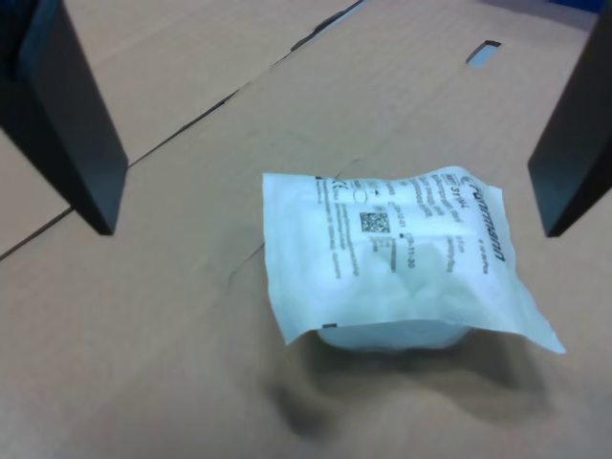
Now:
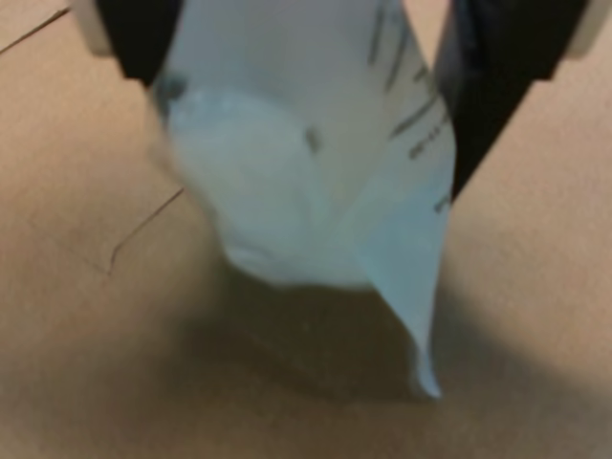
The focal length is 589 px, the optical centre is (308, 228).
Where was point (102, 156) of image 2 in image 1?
[229, 229]
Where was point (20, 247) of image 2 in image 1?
[186, 283]
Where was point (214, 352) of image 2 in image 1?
[306, 345]
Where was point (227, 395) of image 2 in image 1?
[315, 369]
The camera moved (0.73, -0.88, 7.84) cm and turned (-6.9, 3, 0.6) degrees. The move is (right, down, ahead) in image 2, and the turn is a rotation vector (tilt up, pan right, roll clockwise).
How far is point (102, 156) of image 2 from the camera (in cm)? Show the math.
In image 1: (229, 229)
Lens distortion: small
With the camera's turn undone = (229, 229) rotated by (6.9, -3, -0.6) degrees = (196, 158)
Shift in x = 196 - 102 = 94 px
Pixels from centre = 196 - 308 = -112 px
Depth = (focal length * move right - pixels from centre * move ahead) / shift = (589 * 0.73 - (-112) * 7.84) / 94 = (429.97 - (-878.08)) / 94 = 1308.05 / 94 = 13.9 cm
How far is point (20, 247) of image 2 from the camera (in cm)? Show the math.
In image 1: (186, 283)
Lens distortion: small
With the camera's turn undone = (186, 283) rotated by (6.9, -3, -0.6) degrees = (154, 214)
Shift in x = 154 - 20 = 134 px
Pixels from centre = 154 - 308 = -154 px
Depth = (focal length * move right - pixels from centre * move ahead) / shift = (589 * 0.73 - (-154) * 7.84) / 134 = (429.97 - (-1207.36)) / 134 = 1637.33 / 134 = 12.2 cm
